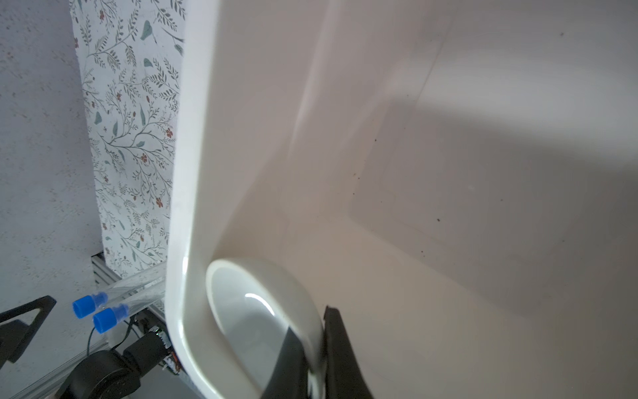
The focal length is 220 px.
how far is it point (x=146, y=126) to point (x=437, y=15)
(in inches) I'd say 16.6 inches.
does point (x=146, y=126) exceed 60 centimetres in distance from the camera no
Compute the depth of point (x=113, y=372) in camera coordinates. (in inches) Somewhere near 15.0 inches.
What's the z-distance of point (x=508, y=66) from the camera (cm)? Roughly 15.9 centimetres.
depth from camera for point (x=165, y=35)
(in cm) 30.5 centimetres.
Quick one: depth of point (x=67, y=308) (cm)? Approximately 58.4 centimetres.
